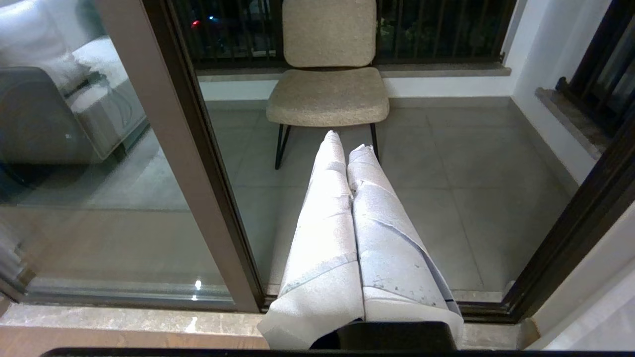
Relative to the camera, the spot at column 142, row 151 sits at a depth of 720 millimeters.
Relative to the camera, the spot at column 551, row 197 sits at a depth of 1523 millimeters.
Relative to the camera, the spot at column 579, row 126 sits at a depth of 1401 millimeters.
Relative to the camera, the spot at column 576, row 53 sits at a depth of 1523 millimeters.
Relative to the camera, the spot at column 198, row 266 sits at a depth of 1049 millimeters.
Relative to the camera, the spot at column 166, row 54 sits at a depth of 540 millimeters.
